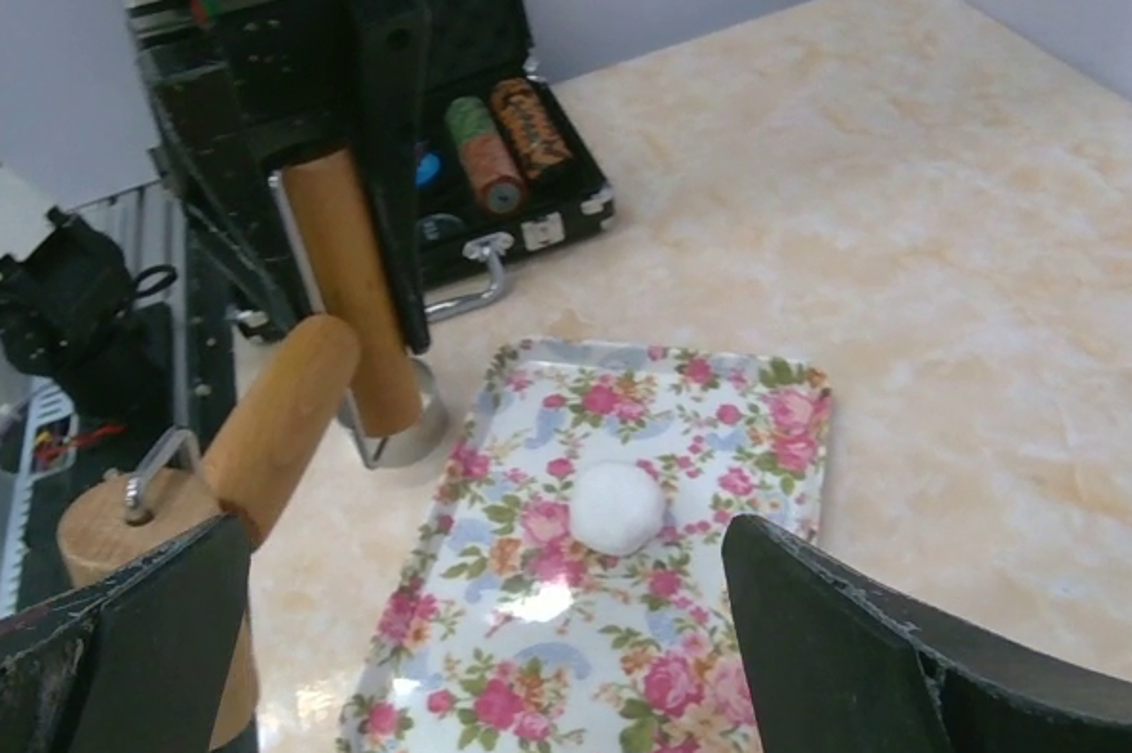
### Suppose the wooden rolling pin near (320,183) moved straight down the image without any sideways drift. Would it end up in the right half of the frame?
No

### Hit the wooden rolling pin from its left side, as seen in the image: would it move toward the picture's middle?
Yes

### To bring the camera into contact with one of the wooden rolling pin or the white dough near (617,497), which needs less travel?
The wooden rolling pin

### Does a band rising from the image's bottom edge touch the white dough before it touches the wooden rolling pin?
Yes

